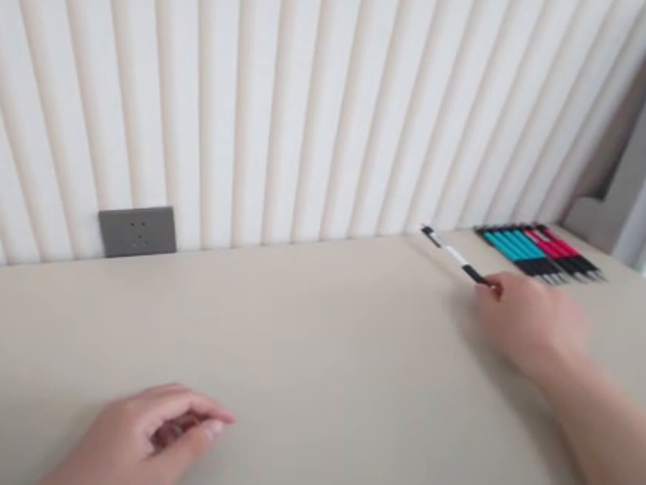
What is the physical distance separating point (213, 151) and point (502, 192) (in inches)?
16.03

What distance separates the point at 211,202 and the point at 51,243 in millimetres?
207

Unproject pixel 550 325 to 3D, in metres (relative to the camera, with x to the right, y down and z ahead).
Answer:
(0.189, 0.086, 0.498)

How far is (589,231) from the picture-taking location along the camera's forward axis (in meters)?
0.761

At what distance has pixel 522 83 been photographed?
564 mm

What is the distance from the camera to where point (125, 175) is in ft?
1.630

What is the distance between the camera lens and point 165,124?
0.462 m

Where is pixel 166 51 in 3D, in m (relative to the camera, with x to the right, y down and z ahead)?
(-0.143, -0.235, 0.396)

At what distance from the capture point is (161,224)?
22.33 inches

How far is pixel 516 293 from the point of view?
1.712 feet

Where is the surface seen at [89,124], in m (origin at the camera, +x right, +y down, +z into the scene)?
(-0.234, -0.152, 0.434)

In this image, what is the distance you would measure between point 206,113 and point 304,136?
0.395ft

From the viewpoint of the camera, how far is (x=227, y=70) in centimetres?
43.3

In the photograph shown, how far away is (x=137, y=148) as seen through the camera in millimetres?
474

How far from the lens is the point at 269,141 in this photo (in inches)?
20.58
